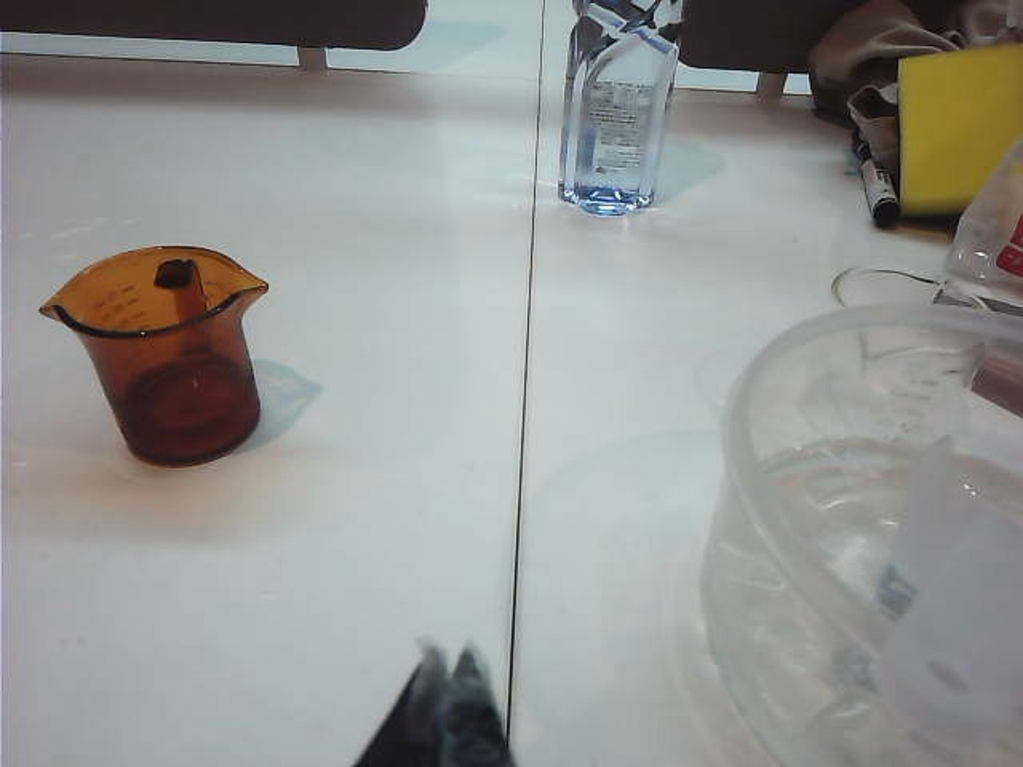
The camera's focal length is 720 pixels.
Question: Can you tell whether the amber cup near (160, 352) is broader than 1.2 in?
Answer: Yes.

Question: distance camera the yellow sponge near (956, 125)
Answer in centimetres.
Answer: 42 cm.

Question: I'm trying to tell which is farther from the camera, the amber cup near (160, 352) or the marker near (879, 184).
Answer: The marker.

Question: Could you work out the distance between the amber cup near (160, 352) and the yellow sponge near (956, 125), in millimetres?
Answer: 435 mm.

